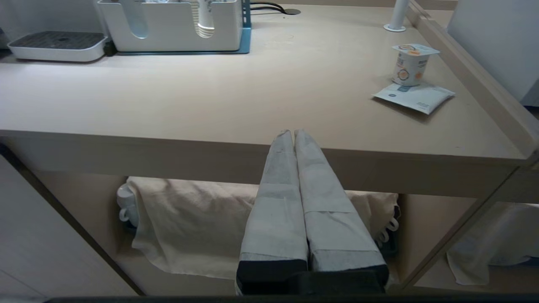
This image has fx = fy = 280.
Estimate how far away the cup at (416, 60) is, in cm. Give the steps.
Real span ≈ 7.5 cm
Edge pixels: (416, 43), (416, 85)
Span in the image = 85 − 43 = 42 px
Depth = focal length × real span ÷ span in the image = 280 × 7.5 ÷ 42 = 50.0 cm
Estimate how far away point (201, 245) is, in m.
0.78
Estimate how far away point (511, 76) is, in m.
0.46
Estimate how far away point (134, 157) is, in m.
0.44
